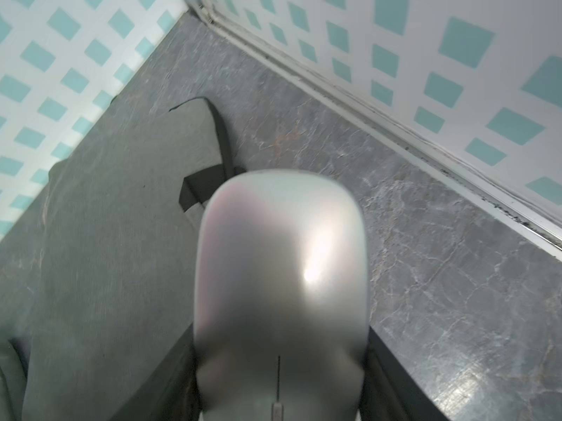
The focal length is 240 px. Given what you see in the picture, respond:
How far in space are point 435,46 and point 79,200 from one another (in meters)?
0.44

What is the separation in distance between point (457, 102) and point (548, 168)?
0.258 ft

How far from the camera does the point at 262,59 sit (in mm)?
349

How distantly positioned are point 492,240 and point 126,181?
41.5 cm

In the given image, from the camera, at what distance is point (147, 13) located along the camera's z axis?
1.395 feet

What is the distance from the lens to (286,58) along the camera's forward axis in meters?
0.34

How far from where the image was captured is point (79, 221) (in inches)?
12.86

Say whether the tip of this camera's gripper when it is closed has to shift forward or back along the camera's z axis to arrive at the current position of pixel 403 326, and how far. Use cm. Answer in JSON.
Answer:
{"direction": "forward", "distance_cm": 12.1}

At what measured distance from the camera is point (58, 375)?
11.12 inches

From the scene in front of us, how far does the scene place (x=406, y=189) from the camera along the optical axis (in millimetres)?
245

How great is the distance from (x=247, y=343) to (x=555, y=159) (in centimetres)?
23.6

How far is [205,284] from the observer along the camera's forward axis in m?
0.07

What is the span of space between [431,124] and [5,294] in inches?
26.21

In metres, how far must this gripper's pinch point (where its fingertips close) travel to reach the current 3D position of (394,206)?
0.20

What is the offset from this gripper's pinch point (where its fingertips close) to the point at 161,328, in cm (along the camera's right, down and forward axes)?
(-12.8, 6.8, 15.7)

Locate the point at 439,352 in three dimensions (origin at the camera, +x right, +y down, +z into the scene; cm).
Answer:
(13.6, 11.4, 20.4)

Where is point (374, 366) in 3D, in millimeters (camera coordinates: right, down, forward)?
(29, 45, 74)

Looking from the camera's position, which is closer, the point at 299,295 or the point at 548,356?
the point at 299,295

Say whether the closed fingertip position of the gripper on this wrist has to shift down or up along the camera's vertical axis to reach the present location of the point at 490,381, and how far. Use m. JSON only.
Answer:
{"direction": "down", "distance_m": 0.078}

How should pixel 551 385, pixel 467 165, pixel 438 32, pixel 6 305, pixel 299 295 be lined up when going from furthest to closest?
pixel 6 305 > pixel 467 165 > pixel 551 385 > pixel 438 32 > pixel 299 295

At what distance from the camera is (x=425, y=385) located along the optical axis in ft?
0.66

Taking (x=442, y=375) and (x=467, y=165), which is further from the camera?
(x=467, y=165)

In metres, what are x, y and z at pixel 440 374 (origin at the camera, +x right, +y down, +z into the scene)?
(0.135, 0.129, 0.200)

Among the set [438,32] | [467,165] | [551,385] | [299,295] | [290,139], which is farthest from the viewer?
[290,139]

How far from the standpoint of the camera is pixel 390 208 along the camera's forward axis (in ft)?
0.80

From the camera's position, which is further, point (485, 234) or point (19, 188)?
point (19, 188)

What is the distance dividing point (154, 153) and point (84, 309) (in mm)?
196
